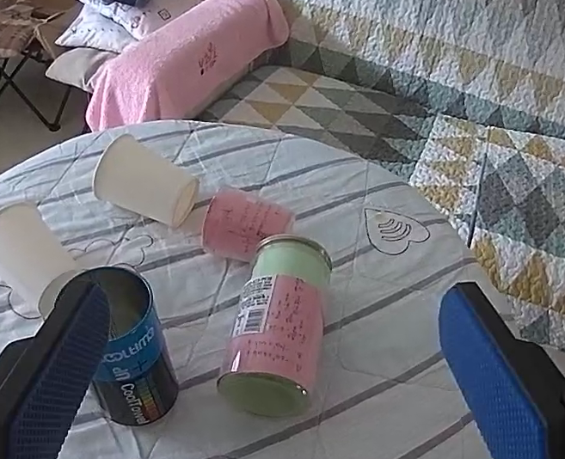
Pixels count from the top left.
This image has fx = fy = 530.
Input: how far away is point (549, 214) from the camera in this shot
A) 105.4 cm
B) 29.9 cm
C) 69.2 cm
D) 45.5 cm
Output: A
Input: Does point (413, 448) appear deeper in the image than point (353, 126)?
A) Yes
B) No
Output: B
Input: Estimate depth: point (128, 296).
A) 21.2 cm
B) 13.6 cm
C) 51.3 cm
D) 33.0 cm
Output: D
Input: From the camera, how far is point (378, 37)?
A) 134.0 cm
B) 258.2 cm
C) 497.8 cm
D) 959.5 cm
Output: A
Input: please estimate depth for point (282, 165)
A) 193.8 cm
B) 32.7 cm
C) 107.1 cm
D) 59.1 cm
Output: D
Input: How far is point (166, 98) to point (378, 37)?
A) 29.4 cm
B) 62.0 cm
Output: B
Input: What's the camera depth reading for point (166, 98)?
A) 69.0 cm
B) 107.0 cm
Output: B
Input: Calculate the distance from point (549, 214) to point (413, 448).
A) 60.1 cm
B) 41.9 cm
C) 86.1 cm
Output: C
